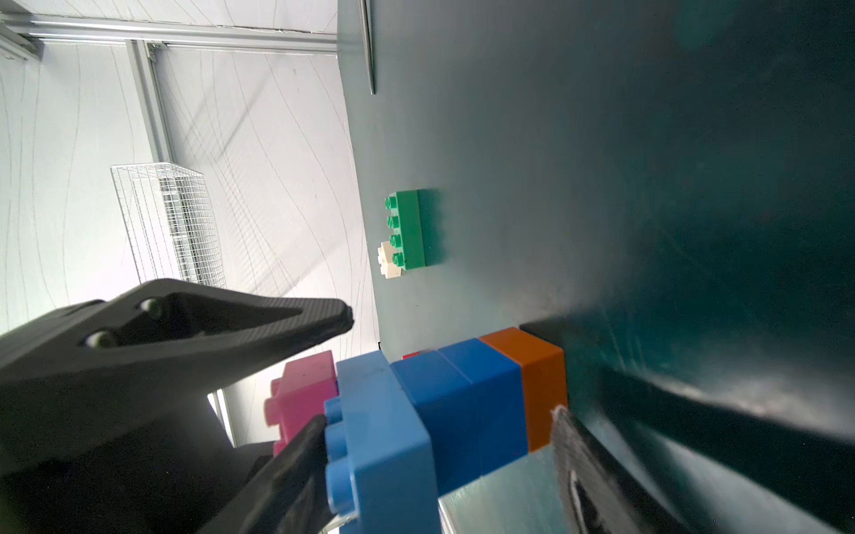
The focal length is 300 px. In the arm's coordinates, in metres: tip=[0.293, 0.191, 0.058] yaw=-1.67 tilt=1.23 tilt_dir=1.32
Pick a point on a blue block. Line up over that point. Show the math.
Blue block: at (441, 394)
Where the gripper would land: (467, 423)
Error right in the image ~ 0.000 m
Error up in the image ~ 0.013 m
Image right, in the arm's axes = (cos(yaw), sin(yaw)) = (cos(-1.67), sin(-1.67)) = (-0.099, -0.995)
Image up, in the arm's axes = (-sin(yaw), cos(yaw)) = (0.995, -0.099)
Move = error right * image right + error up * image up = 0.000 * (-0.099, -0.995) + 0.013 * (0.995, -0.099) = (0.013, -0.001) m
Goal = tip + move = (0.293, 0.191) + (0.013, -0.001) = (0.306, 0.190) m
Length of the move = sqrt(0.013**2 + (-0.001)**2) = 0.013 m
Lined up to begin with (within 0.02 m)? 0.013 < 0.02, so yes
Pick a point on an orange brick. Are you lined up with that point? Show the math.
Orange brick: at (539, 357)
Where the gripper would land: (467, 423)
Error right in the image ~ -0.004 m
Error up in the image ~ 0.016 m
Image right, in the arm's axes = (cos(yaw), sin(yaw)) = (cos(-1.67), sin(-1.67)) = (-0.099, -0.995)
Image up, in the arm's axes = (-sin(yaw), cos(yaw)) = (0.995, -0.099)
Move = error right * image right + error up * image up = -0.004 * (-0.099, -0.995) + 0.016 * (0.995, -0.099) = (0.016, 0.002) m
Goal = tip + move = (0.293, 0.191) + (0.016, 0.002) = (0.309, 0.193) m
Length of the move = sqrt(0.016**2 + 0.002**2) = 0.016 m
Lined up (within 0.02 m)? 0.016 < 0.02, so yes
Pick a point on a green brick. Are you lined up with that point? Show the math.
Green brick: at (402, 203)
Where the gripper would land: (467, 423)
Error right in the image ~ -0.179 m
Error up in the image ~ 0.042 m
Image right, in the arm's axes = (cos(yaw), sin(yaw)) = (cos(-1.67), sin(-1.67)) = (-0.099, -0.995)
Image up, in the arm's axes = (-sin(yaw), cos(yaw)) = (0.995, -0.099)
Move = error right * image right + error up * image up = -0.179 * (-0.099, -0.995) + 0.042 * (0.995, -0.099) = (0.060, 0.174) m
Goal = tip + move = (0.293, 0.191) + (0.060, 0.174) = (0.353, 0.365) m
Length of the move = sqrt(0.060**2 + 0.174**2) = 0.184 m
Lined up (within 0.02 m)? 0.184 >= 0.02, so no
